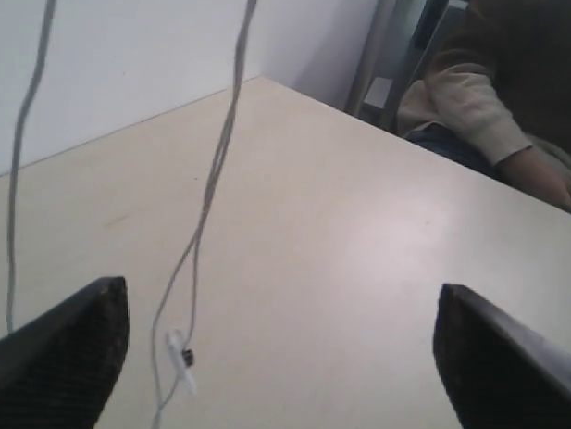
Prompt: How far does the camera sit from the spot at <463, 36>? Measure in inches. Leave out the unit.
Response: 35.8

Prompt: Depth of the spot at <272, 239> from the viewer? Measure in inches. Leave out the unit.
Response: 20.0

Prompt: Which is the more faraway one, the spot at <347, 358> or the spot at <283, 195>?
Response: spot at <283, 195>

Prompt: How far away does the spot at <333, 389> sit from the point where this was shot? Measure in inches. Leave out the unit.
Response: 15.1

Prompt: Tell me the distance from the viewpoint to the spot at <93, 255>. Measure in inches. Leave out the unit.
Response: 17.6

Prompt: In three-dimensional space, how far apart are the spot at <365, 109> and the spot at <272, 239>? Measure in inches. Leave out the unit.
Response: 27.1

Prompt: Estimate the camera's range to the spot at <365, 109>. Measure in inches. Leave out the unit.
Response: 43.4

